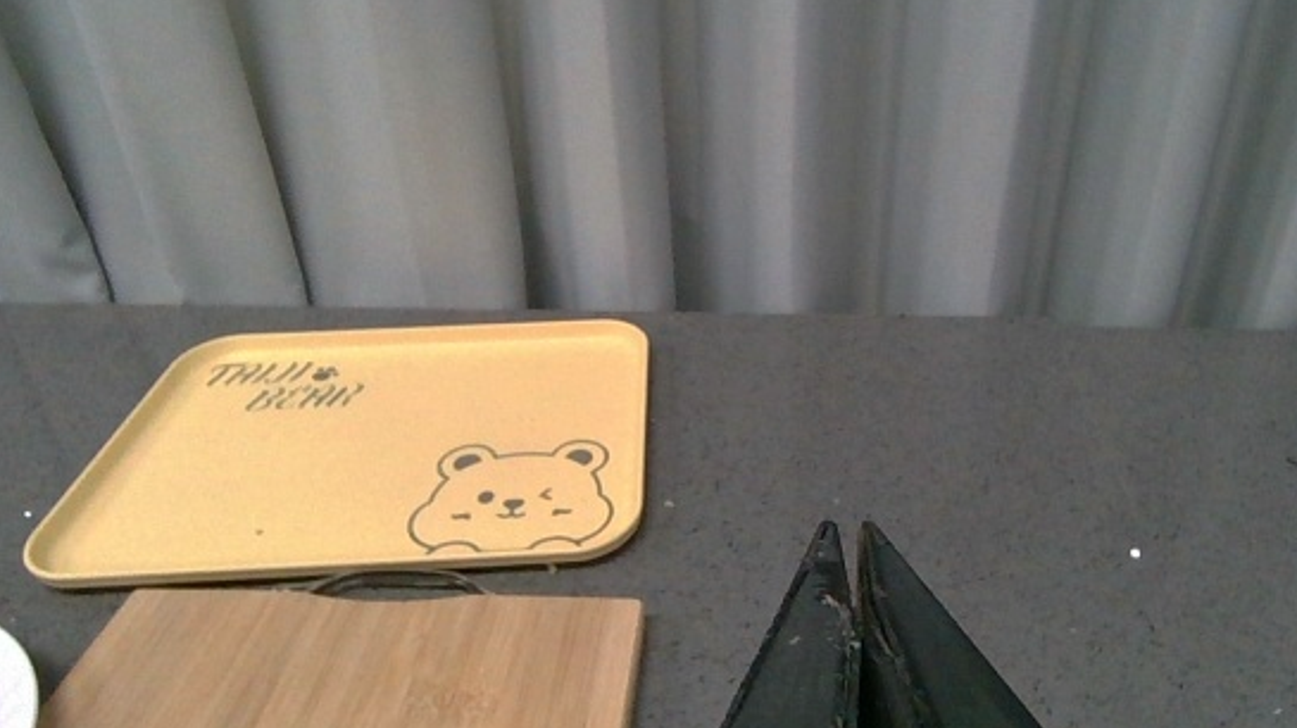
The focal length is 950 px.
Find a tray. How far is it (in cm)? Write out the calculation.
Location: (391, 448)
Endpoints: (89, 465), (643, 437)
Apparent size = √((643 - 89)² + (465 - 437)²) = 555 px
True size ≈ 31.2 cm
Depth = focal length × true size / apparent size = 950 × 31.2 / 555 = 53.4 cm
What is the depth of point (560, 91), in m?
0.633
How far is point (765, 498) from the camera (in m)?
0.514
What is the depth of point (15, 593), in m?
0.459
